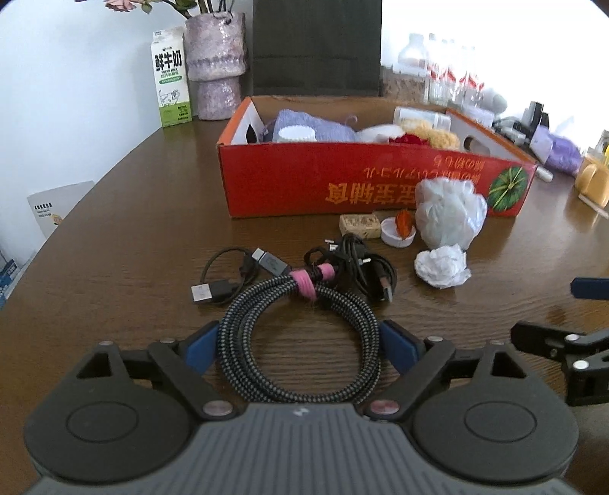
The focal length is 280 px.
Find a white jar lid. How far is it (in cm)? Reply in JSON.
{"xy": [297, 134], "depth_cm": 26.8}
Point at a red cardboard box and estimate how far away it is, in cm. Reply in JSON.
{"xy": [343, 187], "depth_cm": 23.5}
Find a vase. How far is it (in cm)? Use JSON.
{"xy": [217, 65], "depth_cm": 45.0}
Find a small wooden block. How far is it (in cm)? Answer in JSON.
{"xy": [360, 225], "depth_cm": 22.6}
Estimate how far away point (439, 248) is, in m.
0.189
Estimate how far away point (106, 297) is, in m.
0.184
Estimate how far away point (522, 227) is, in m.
0.250
